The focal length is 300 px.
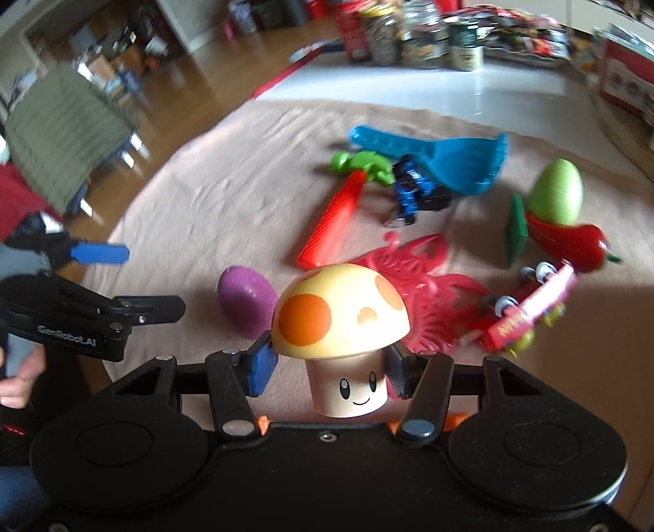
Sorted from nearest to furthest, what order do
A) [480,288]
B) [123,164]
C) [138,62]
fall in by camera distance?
[480,288], [123,164], [138,62]

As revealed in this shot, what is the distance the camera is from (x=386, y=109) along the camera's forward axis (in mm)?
398

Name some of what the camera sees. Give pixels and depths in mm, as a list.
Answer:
- mushroom toy (339, 311): 105 mm
- red pepper (572, 242): 184 mm
- red train (527, 311): 168 mm

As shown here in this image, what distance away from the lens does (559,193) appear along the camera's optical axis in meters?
0.195

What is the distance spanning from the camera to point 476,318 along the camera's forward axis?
0.204 meters

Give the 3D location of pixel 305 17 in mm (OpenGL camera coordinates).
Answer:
(-231, 2275, -2096)

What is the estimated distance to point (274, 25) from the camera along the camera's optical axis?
2.422 metres

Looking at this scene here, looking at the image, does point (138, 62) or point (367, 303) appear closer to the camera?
point (367, 303)

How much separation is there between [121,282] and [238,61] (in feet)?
7.637

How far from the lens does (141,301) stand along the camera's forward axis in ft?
0.512

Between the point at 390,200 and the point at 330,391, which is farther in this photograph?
the point at 390,200

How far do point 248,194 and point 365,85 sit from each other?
28.8 cm

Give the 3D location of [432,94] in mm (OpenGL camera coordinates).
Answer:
(156, 263, -396)

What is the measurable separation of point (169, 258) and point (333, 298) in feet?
1.087

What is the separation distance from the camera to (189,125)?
144.9 centimetres

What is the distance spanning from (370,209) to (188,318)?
223 millimetres

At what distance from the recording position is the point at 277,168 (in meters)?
0.387

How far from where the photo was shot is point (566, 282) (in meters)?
0.169
